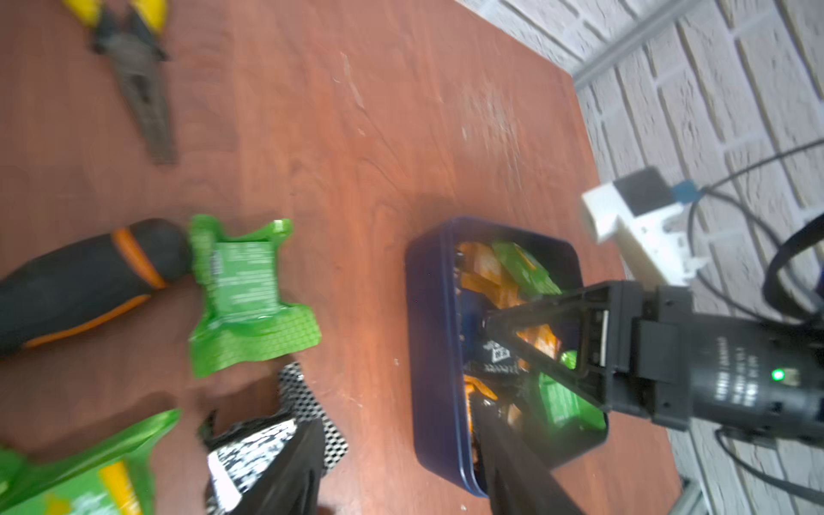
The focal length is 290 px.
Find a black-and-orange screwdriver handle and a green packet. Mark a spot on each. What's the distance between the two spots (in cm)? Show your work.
Black-and-orange screwdriver handle: at (81, 285), depth ≈ 14.1 cm
Green packet: at (250, 328), depth ≈ 18.5 cm
Difference across the image ≈ 6.6 cm
Depth difference = 18.5 - 14.1 = 4.4 cm
Straight-line distance = √(difference across the image² + depth difference²) = √(6.6² + 4.4²) = 7.9 cm
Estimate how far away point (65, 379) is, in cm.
15.0
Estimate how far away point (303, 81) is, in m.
0.261
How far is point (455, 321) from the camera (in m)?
0.218
